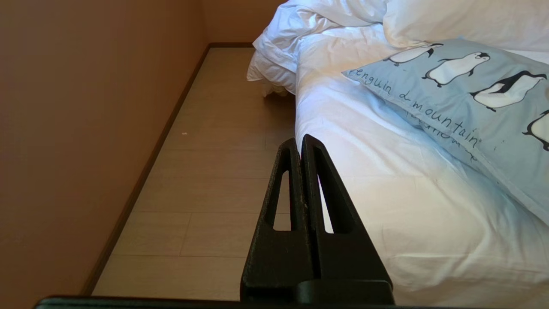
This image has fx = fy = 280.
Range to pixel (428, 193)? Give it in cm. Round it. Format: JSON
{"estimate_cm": 51}
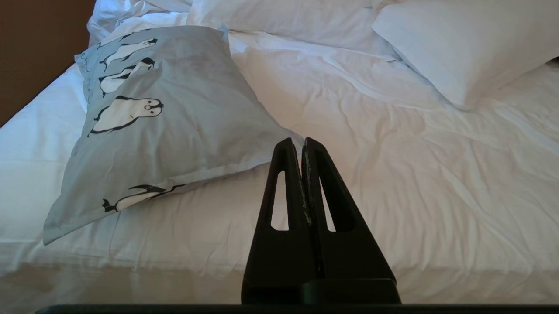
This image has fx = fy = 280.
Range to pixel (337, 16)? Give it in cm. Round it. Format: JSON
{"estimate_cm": 95}
